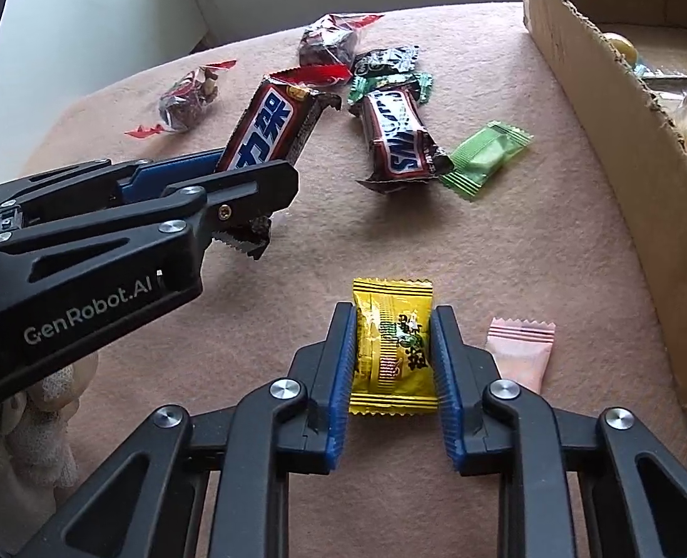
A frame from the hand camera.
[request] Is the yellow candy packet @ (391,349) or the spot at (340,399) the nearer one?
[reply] the spot at (340,399)
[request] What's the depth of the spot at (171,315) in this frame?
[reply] 0.168 meters
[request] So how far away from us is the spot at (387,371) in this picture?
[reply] 0.115 meters
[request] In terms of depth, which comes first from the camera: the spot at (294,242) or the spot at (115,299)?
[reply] the spot at (115,299)
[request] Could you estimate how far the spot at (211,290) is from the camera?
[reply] 0.169 meters
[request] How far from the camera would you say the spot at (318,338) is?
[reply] 0.143 meters
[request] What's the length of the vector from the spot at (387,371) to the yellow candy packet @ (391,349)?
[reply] 0.007 meters
